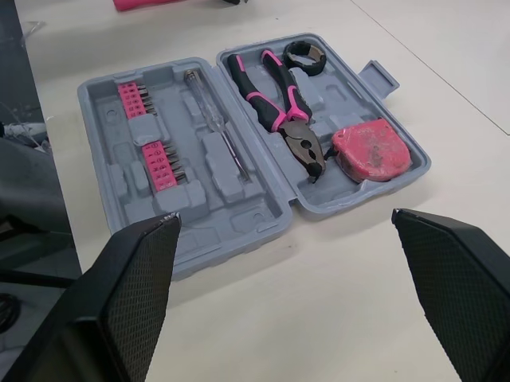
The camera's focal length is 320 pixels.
1. Looking at the picture, what's the actual width of the pink tape measure seen at x=368, y=151 (mm)? Return JSON.
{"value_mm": 59}
2. Estimate the camera's range to the pink-and-black pliers seen at x=279, y=111. Measure in mm. Return JSON.
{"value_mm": 273}
3. What is the depth value of the small black tape roll seen at x=307, y=55 (mm)? Return JSON.
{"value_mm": 340}
